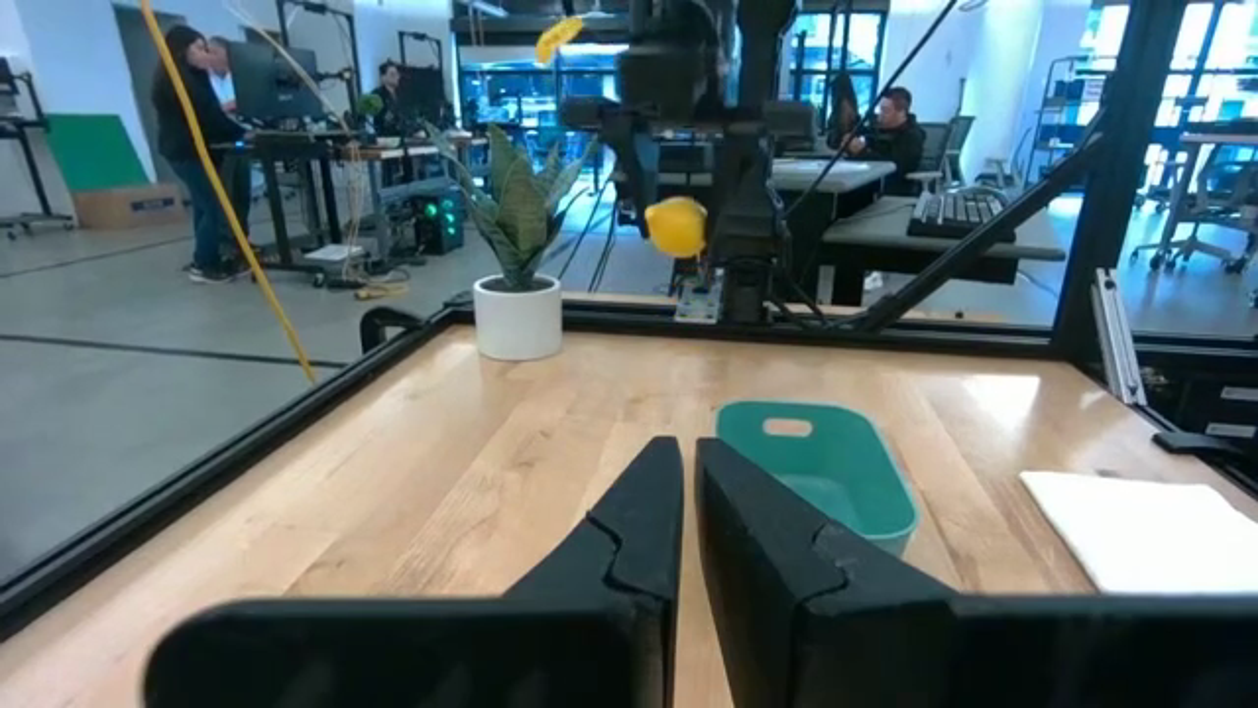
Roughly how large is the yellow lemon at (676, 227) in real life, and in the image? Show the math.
Real size ≈ 4.2 cm
Edge pixels: (676, 197), (676, 256)
Size in pixels = 256 - 197 = 59 px
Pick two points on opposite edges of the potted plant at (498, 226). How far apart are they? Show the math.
Real size ≈ 22.1 cm
Edge pixels: (481, 350), (510, 140)
Size in pixels = √((510 - 481)² + (350 - 140)²) = 212 px
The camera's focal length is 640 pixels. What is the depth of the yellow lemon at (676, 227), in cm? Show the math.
Depth = focal length · real size / size in pixels = 640 · 4.2 / 59 = 45.6 cm
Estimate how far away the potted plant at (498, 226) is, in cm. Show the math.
Depth = focal length · real size / size in pixels = 640 · 22.1 / 212 = 66.7 cm
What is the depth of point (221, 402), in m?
2.49
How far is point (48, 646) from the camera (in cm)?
30.7
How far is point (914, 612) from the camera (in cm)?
4.0
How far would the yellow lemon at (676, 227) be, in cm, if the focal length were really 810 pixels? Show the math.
Depth = focal length · real size / size in pixels = 810 · 4.2 / 59 = 57.7 cm
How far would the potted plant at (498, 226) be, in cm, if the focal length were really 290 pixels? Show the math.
Depth = focal length · real size / size in pixels = 290 · 22.1 / 212 = 30.2 cm
